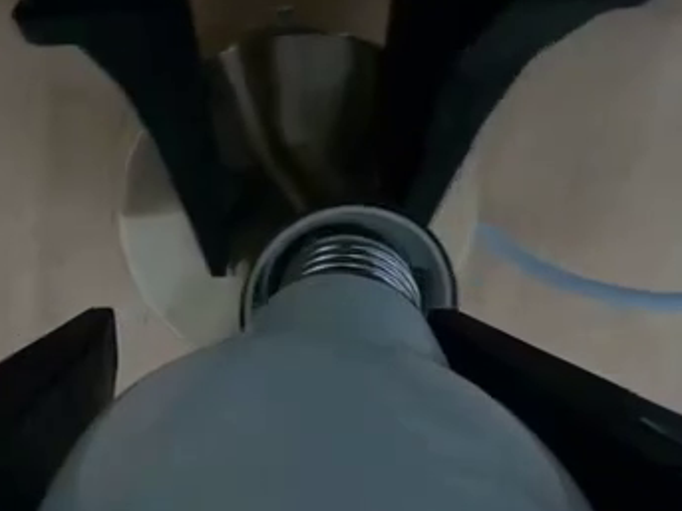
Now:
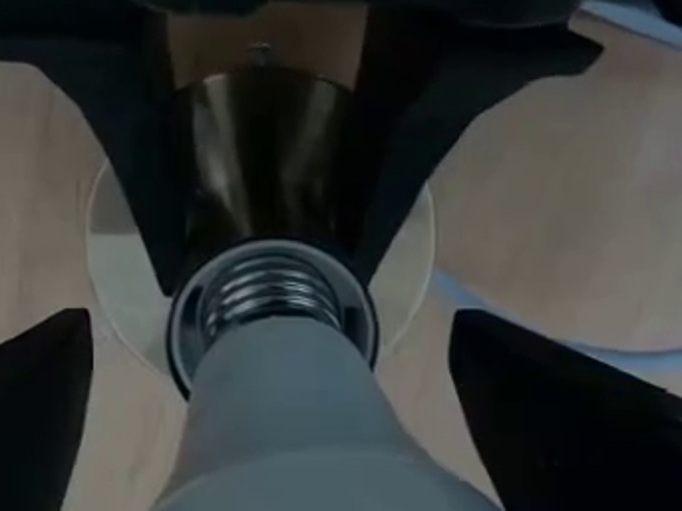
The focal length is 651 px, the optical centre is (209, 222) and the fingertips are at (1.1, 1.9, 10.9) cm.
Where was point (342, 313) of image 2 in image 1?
[415, 277]
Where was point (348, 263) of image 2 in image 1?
[418, 221]
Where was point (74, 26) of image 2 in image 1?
[110, 1]
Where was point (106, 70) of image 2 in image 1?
[152, 42]
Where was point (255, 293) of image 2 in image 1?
[328, 264]
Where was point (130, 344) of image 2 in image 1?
[176, 330]
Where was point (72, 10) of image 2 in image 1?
out of view
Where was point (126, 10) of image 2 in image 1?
out of view
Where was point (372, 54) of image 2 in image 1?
[405, 6]
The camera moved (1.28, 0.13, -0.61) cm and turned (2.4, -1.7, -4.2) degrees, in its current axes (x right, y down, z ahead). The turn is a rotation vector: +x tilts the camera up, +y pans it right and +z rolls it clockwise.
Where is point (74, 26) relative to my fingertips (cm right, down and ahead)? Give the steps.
Match in image 1: (110, 1)
Lens distortion: small
With the camera's turn undone = (110, 1) rotated by (-2.4, 1.7, 4.2) degrees = (146, 26)
Parallax in x = 146 - 74 = 72 px
Pixels from centre = 146 - 209 = -63 px
Depth = (focal length * move right - pixels from centre * move ahead) / parallax = (651 * 1.28 - (-63) * (-0.61)) / 72 = (833.28 - 38.43) / 72 = 794.85 / 72 = 11.0 cm
Right of the camera = (x - centre x) * depth / focal length = (74 - 209) * 11.0 / 651 = -2.3 cm
Down from the camera = (y - centre y) * depth / focal length = (26 - 222) * 11.0 / 651 = -3.3 cm
Offset = (right, down, depth) - fingertips = (-2.3, -3.3, 11.0) - (1.1, 1.9, 10.9) = (-3.4, -5.2, 0.1) cm
Is that point where the fingertips would close? no
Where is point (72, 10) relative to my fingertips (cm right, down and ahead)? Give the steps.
Match in image 1: out of view, so can't triangulate
Depth ≈ 11.5 cm
Right of the camera = (x - centre x) * depth / focal length = (72 - 209) * 11.5 / 651 = -2.4 cm
Down from the camera = (y - centre y) * depth / focal length = (10 - 222) * 11.5 / 651 = -3.7 cm
Offset = (right, down, depth) - fingertips = (-2.4, -3.7, 11.5) - (1.1, 1.9, 10.9) = (-3.5, -5.6, 0.6) cm
Is that point where the fingertips would close? no
